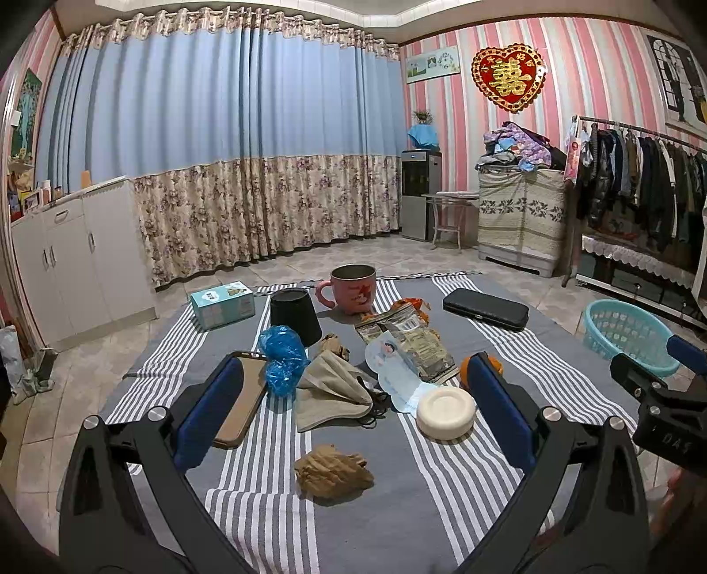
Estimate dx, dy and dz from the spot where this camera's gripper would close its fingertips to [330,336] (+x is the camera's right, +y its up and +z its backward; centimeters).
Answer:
(-2.7, -3.3, -19.9)

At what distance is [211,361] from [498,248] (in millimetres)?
2329

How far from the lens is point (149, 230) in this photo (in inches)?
66.59

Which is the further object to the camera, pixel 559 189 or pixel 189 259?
pixel 189 259

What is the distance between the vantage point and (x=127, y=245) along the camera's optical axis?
1272 millimetres

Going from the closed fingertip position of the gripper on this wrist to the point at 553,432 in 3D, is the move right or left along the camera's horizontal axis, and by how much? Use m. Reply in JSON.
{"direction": "right", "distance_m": 0.057}

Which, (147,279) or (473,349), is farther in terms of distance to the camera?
(147,279)

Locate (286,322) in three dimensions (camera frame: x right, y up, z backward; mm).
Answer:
(-92, -57, -363)

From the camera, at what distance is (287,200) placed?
2.448 m

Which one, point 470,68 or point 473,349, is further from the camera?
point 470,68

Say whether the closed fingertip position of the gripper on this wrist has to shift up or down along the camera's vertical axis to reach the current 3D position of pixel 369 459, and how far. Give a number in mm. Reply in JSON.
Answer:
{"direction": "down", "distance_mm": 125}

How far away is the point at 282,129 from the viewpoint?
7.171 feet

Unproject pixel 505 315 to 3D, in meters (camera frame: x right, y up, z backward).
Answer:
(0.252, -0.058, -0.400)

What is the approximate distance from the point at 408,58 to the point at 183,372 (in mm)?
3822

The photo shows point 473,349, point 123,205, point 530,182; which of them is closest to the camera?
point 473,349

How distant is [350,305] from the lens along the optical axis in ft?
1.492

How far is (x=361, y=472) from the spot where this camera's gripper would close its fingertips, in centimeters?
11.2

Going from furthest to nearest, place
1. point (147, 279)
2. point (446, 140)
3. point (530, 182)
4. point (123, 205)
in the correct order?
1. point (446, 140)
2. point (530, 182)
3. point (147, 279)
4. point (123, 205)

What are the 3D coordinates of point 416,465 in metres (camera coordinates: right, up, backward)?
(0.056, -0.162, -0.194)

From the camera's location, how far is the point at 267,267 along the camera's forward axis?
7.485 feet

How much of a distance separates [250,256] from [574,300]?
264.9 cm

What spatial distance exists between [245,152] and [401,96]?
2.103 metres

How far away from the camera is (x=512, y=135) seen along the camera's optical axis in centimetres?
176.5

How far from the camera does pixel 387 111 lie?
9.067ft

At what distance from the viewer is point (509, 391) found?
0.078 meters

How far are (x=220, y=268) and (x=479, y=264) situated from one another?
2.297 meters

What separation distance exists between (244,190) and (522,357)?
2.340 m
